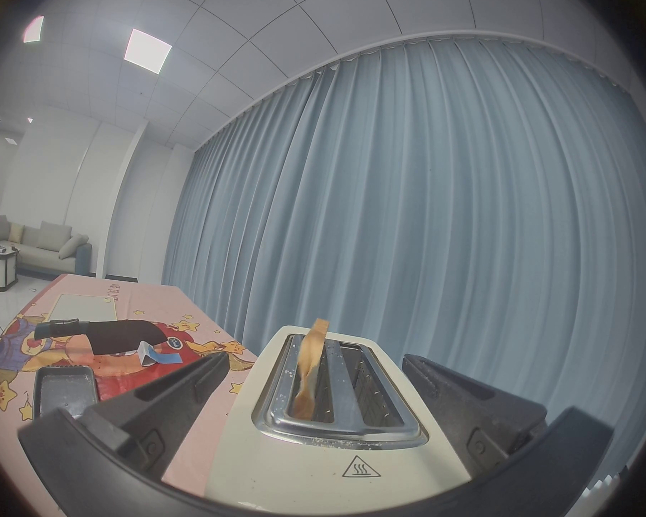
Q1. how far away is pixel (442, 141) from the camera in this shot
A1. Approx. 702 millimetres.

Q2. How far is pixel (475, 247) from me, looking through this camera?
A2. Approx. 600 millimetres.

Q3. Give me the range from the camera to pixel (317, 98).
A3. Approx. 1219 millimetres.

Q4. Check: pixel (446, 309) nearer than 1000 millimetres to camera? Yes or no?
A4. Yes.

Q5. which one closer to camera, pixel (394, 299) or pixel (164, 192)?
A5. Pixel (394, 299).

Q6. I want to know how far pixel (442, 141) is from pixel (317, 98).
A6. Approx. 1073 millimetres.

